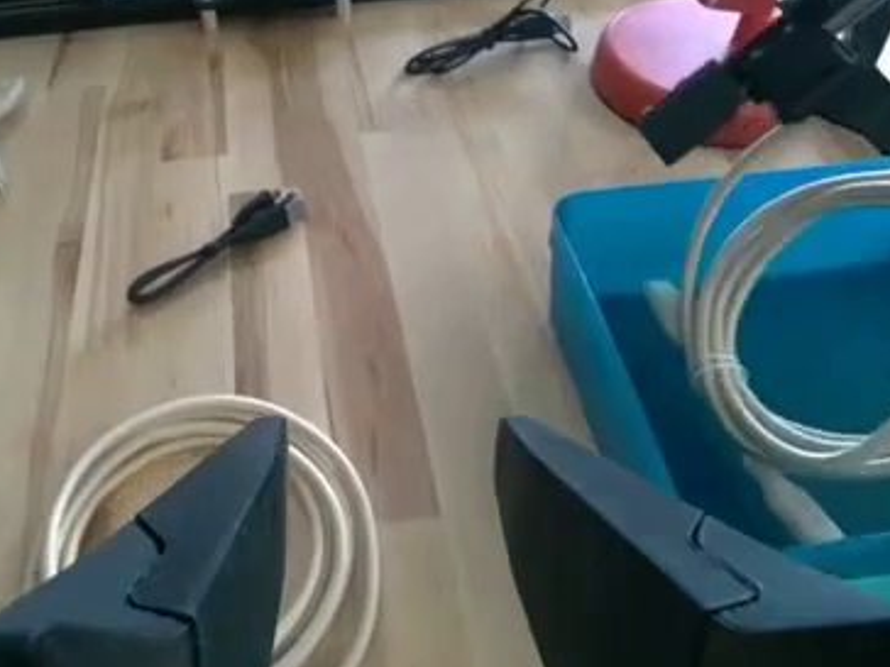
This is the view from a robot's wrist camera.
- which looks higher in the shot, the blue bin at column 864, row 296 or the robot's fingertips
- The blue bin at column 864, row 296.
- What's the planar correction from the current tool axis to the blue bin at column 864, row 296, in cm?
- Right 27.1 cm, then down 8.3 cm.
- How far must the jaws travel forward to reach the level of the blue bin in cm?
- ~29.6 cm.
